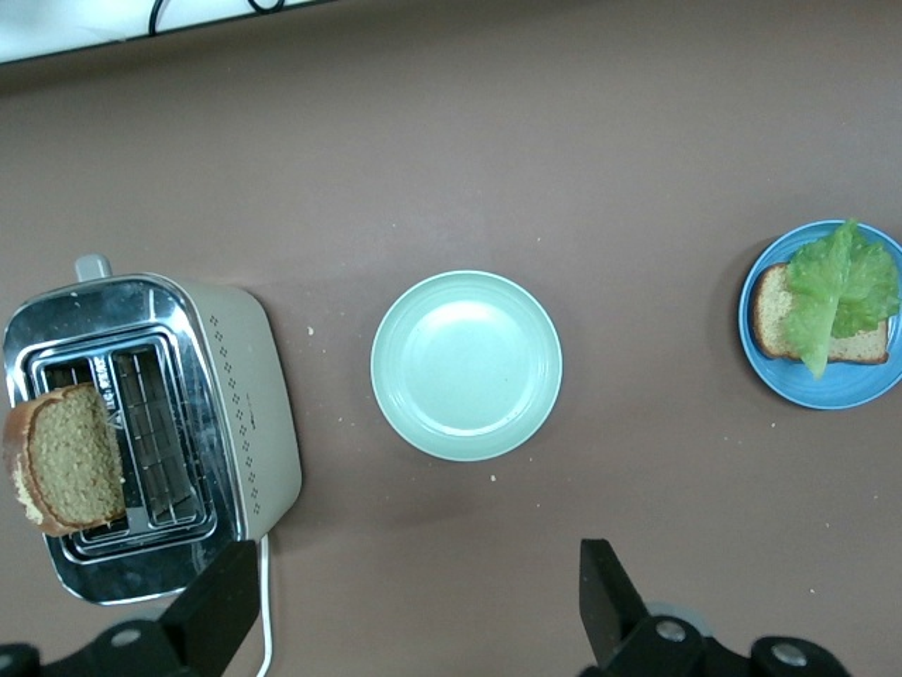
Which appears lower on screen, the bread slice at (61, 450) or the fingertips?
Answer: the fingertips
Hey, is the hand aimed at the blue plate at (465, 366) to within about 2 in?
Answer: yep
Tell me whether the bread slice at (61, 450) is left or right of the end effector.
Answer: left
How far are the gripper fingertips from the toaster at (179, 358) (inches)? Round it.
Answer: approximately 12 in
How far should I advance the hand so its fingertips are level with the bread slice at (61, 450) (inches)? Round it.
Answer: approximately 9 in
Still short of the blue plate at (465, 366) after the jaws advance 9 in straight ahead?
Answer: yep
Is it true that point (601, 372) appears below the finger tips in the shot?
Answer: nope
